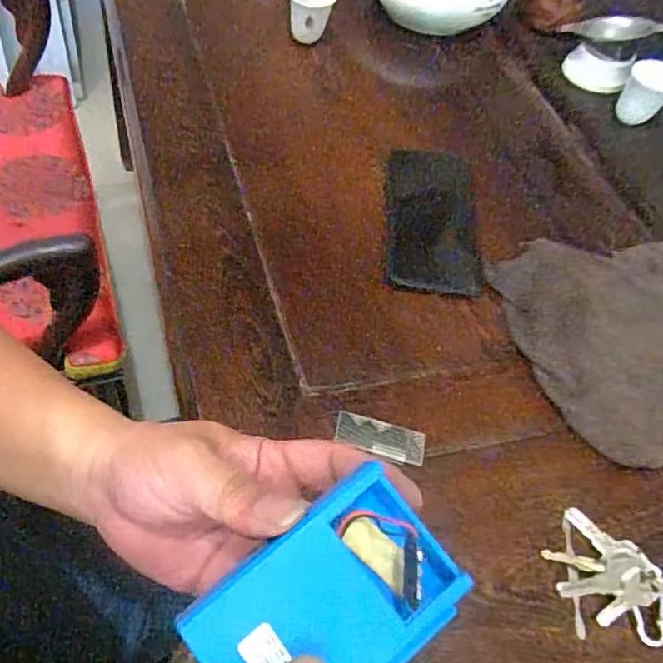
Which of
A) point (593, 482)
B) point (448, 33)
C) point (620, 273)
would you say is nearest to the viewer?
point (593, 482)

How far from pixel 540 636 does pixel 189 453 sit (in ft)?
0.816

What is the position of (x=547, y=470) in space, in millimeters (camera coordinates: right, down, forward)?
(139, 95, 440)

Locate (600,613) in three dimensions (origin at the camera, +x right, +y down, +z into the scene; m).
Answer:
(0.153, 0.169, 0.389)

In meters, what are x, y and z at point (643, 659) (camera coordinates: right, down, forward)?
(0.173, 0.190, 0.382)

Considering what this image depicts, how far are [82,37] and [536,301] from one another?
1.405m

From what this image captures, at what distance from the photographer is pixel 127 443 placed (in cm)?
28.3

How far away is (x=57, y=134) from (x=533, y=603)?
886 millimetres

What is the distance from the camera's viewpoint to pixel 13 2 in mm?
799

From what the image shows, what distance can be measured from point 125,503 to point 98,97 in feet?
4.972

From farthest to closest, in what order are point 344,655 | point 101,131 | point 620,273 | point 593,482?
point 101,131
point 620,273
point 593,482
point 344,655

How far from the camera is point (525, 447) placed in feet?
1.464

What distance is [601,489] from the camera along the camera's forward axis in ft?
1.439

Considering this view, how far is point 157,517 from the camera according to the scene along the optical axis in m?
0.267

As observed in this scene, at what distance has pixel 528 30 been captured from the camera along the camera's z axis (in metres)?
0.742

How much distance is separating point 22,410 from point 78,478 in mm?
49

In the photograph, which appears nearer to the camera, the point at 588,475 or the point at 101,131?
the point at 588,475

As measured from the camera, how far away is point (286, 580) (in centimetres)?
22.9

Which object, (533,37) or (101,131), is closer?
(533,37)

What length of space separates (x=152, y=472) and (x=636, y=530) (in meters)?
0.326

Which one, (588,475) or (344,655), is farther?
(588,475)

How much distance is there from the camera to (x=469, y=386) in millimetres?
464

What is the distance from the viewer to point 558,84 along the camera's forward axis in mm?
715
